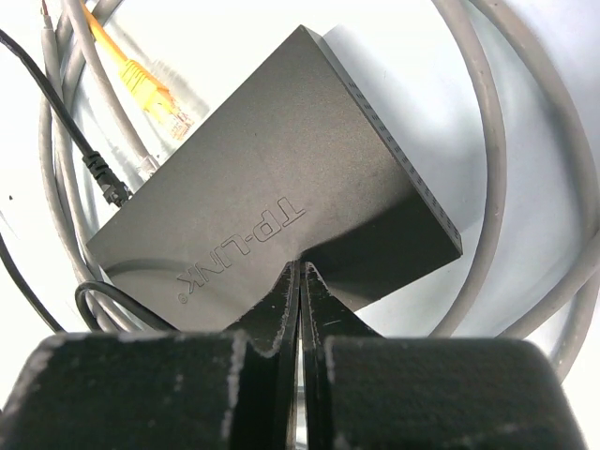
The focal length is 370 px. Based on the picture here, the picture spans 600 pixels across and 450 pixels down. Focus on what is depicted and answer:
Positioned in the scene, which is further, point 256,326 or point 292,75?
point 292,75

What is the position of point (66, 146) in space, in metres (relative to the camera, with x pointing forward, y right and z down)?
(0.215, -0.141, -0.048)

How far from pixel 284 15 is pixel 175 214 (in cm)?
10.4

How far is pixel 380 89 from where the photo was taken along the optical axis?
15.4 centimetres

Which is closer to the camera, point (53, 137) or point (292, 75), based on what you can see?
point (292, 75)

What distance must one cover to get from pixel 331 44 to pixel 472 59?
0.188 feet

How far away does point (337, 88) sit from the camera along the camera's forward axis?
0.137 metres

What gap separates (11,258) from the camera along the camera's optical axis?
26.9 cm

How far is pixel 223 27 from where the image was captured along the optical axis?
0.169 m

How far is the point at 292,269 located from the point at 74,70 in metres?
0.173

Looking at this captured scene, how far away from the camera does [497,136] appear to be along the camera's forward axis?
0.138 m

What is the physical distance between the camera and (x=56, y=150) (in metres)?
0.217

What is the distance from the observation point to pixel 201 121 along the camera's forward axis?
187mm

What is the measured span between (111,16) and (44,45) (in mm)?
44

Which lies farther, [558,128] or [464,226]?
[464,226]

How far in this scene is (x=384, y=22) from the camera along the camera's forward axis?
0.147 meters

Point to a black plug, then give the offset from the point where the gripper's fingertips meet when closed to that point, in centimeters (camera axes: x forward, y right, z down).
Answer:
(112, 184), offset (5.4, -10.6, -4.1)

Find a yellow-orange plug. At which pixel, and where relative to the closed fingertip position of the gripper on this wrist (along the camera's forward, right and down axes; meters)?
[155, 94], offset (0.028, -0.072, -0.082)

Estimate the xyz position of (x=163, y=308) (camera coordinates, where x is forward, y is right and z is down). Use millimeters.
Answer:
(201, -77, 45)
